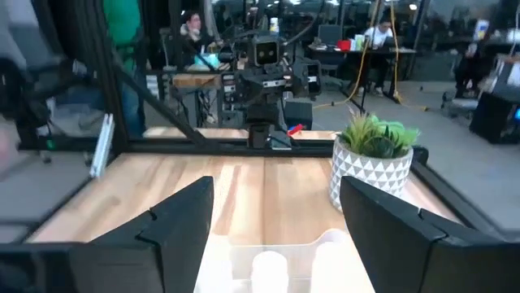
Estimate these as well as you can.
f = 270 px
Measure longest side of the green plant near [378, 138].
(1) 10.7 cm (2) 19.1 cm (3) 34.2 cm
1
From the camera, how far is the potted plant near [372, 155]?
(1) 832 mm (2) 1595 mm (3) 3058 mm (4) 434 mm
4
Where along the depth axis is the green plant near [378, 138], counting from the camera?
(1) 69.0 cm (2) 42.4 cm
2
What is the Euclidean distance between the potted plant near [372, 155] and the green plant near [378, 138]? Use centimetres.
2.9 cm
